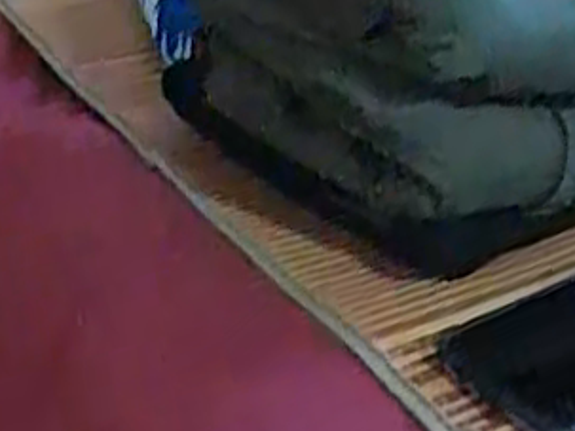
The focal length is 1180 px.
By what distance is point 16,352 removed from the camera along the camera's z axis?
2.475 feet

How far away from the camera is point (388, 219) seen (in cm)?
54.4

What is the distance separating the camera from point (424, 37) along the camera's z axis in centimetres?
46.6

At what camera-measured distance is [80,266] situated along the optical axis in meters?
0.715

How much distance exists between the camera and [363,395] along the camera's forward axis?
1.608 ft

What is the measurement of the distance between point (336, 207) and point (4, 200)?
0.256 metres

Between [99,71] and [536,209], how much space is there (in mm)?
349

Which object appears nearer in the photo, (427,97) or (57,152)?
(427,97)

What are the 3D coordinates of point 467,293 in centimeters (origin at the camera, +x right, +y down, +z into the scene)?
(8.4, 3.6, 55.1)

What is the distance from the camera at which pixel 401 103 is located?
49.3 centimetres

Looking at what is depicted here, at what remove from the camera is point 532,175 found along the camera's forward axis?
53.7 cm

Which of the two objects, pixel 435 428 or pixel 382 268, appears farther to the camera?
pixel 382 268

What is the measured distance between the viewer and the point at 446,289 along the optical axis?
554mm

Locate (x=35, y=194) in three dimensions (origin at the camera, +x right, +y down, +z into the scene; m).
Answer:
(-0.153, -0.013, 0.717)

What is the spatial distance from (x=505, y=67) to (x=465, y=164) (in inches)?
2.06

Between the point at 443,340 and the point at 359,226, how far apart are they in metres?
0.075

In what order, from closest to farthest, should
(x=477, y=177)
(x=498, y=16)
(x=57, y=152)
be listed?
(x=498, y=16)
(x=477, y=177)
(x=57, y=152)

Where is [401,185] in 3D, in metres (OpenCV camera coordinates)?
(0.051, -0.014, 0.528)

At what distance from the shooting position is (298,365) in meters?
0.525

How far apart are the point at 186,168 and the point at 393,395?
0.724 ft

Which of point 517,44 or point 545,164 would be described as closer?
point 517,44

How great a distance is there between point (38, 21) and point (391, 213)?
37.2 cm

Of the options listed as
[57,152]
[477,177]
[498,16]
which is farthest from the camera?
[57,152]
